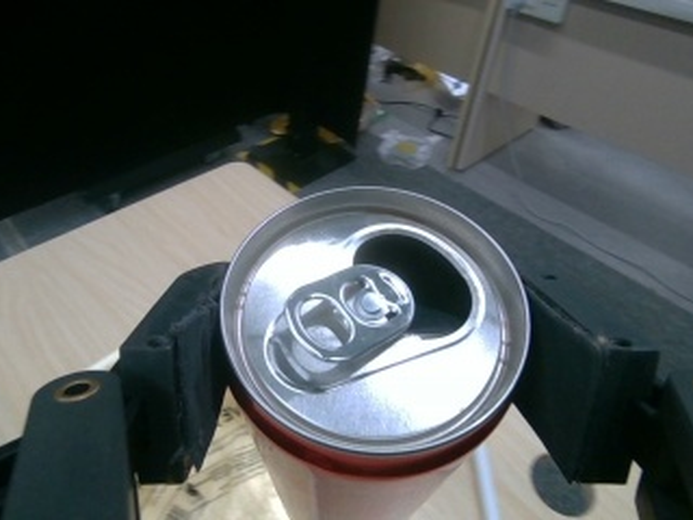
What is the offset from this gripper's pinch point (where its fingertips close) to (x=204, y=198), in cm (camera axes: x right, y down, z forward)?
(-18.9, -8.7, 49.5)

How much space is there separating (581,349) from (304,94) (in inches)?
65.06

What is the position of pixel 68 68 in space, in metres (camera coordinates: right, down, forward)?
(-0.617, -0.425, 1.003)

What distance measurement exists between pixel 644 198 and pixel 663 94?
2.081ft

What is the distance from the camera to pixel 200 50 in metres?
1.27

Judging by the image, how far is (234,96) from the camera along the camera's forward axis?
1.50 meters

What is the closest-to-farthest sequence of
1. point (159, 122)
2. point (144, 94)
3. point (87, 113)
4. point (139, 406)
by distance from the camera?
1. point (139, 406)
2. point (87, 113)
3. point (144, 94)
4. point (159, 122)

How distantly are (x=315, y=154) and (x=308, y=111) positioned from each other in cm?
18.5

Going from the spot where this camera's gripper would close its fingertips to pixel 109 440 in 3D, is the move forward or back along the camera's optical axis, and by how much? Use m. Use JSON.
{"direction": "back", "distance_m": 0.059}

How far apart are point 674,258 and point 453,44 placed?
39.95 inches

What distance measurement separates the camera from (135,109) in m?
1.19

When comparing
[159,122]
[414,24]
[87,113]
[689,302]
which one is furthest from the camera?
[414,24]

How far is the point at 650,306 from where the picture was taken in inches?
55.83

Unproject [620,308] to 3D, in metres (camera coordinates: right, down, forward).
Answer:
(0.791, 0.141, 1.403)

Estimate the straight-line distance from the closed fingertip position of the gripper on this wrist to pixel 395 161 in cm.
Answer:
178.1

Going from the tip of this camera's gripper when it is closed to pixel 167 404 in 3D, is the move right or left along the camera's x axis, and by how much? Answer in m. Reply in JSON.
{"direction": "left", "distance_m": 0.029}

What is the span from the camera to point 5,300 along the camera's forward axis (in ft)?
1.53

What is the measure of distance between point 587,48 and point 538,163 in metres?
0.62

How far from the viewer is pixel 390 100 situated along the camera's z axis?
7.220 ft

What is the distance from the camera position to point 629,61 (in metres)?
1.29

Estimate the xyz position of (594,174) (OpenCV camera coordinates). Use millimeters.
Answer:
(973, -337, 1901)

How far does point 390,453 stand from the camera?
7.1cm

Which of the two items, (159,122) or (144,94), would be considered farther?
(159,122)

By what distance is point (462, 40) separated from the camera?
1606mm

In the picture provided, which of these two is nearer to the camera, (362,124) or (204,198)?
(204,198)

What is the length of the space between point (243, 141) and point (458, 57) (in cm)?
83.4

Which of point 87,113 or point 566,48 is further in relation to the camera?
point 566,48
